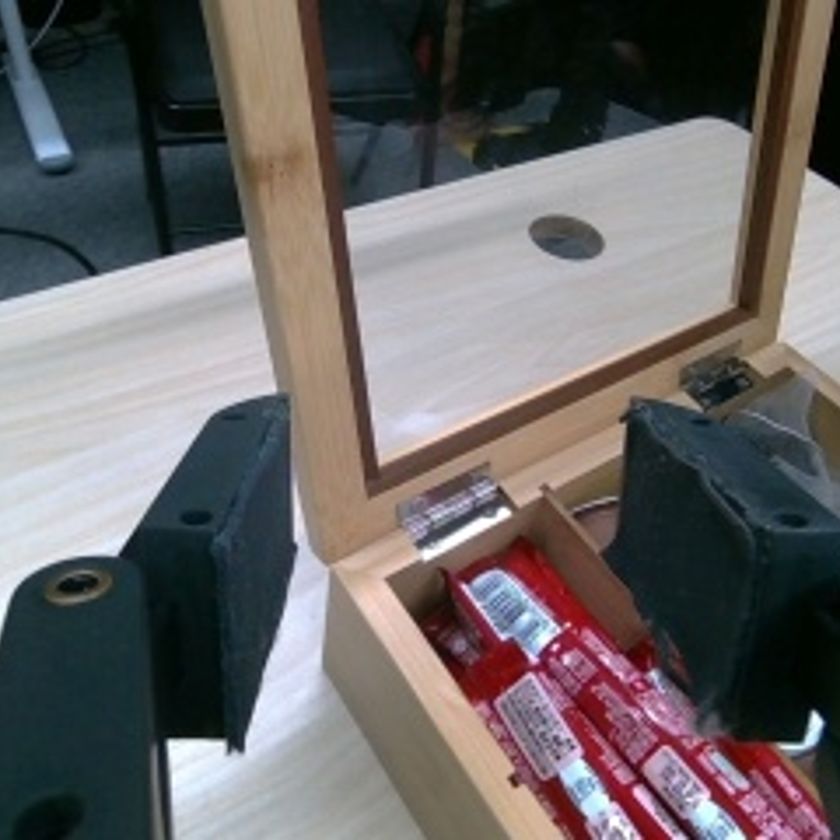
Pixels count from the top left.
Q1. To get the lid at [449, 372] onto the hinge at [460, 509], is the required image direction down or up?
A1. down

Q2. Quick one: the hinge narrower than 5 centimetres?
A2. yes

